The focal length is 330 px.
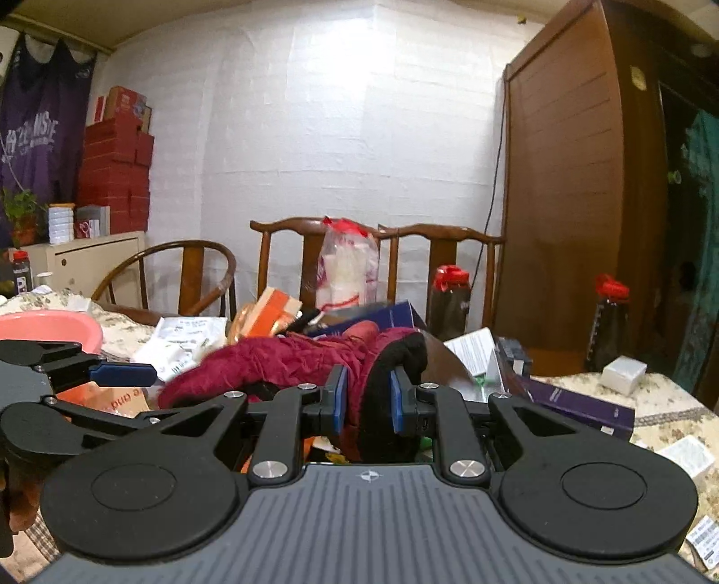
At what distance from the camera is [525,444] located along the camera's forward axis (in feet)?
0.201

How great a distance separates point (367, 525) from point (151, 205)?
1.949 meters

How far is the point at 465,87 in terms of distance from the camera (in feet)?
4.381

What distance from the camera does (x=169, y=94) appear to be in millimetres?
1362

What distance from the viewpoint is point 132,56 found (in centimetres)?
127.1

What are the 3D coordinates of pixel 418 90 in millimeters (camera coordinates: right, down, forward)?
(209, -897, 1320)

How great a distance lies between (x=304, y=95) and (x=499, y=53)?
1001 millimetres

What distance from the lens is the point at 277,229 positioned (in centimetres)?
111.5

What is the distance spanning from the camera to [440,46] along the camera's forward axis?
1272 millimetres

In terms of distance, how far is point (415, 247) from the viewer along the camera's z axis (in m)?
1.452

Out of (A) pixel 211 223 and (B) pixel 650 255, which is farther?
(A) pixel 211 223

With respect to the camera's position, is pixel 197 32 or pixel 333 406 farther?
pixel 197 32

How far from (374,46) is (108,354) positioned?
5.025 ft

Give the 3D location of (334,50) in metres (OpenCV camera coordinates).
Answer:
(-0.173, -1.097, 1.260)

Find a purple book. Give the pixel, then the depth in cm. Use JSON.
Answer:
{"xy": [579, 400], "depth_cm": 32.8}

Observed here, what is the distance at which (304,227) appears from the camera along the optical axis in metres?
1.095

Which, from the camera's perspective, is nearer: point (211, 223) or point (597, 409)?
point (597, 409)

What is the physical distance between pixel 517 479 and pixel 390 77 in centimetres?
158.6
